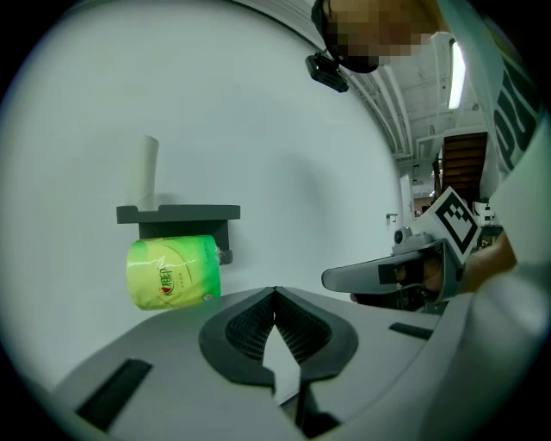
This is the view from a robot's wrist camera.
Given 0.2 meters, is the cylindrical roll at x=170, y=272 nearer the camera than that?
Yes.
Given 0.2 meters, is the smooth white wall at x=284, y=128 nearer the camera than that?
No.
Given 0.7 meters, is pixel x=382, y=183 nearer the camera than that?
No.
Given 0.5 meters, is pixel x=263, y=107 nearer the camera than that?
Yes.
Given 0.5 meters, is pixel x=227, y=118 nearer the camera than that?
Yes.
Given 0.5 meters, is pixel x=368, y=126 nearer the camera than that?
No.
